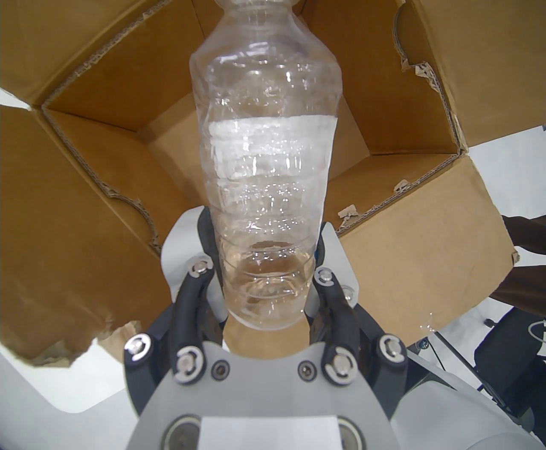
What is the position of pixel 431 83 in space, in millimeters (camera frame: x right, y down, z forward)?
(160, -137, 181)

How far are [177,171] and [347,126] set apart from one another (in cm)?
29.0

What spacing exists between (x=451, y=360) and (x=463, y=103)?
73.92 inches

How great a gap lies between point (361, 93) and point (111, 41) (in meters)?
0.286

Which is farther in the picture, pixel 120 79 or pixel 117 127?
pixel 117 127

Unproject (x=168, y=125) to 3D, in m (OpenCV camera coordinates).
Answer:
(-0.151, -0.158, 0.310)

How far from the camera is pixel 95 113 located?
20.8 cm

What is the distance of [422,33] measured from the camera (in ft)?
0.539

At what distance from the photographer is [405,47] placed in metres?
0.181

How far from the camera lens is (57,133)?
6.36 inches

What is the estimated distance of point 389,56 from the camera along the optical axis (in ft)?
0.650

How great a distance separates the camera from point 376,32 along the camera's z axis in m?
0.192

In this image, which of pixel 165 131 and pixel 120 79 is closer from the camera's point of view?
pixel 120 79

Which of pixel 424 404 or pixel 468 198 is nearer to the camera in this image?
pixel 468 198

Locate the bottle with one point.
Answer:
(268, 170)

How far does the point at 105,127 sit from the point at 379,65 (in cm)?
32.9

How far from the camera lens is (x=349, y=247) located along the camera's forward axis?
20.0cm

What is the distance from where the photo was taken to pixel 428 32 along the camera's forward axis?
0.533ft
